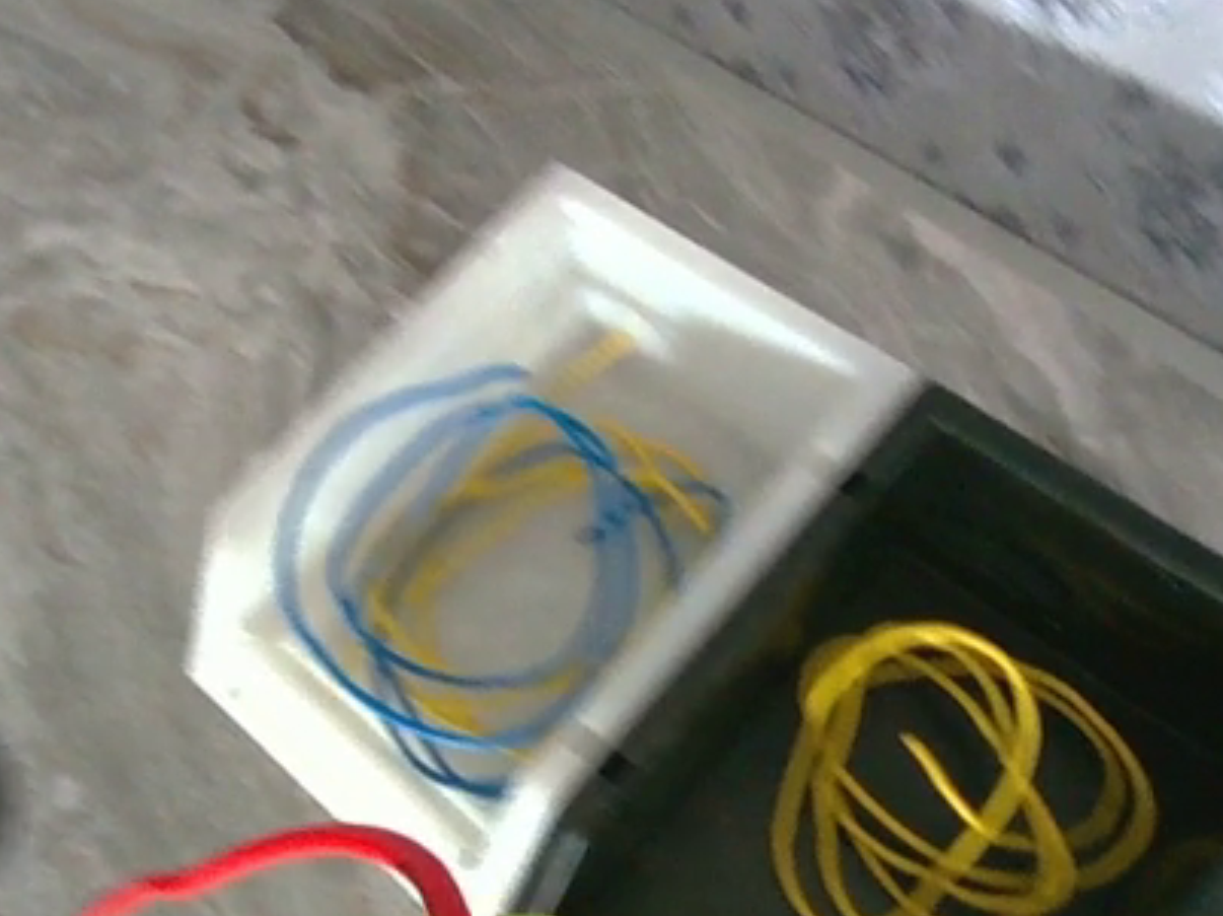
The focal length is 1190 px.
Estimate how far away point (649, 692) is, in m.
0.277
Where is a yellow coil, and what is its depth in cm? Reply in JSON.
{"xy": [1014, 865], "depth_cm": 30.5}
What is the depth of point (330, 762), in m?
0.328
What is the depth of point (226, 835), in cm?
36.8
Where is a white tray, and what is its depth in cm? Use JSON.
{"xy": [737, 375], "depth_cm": 34.0}
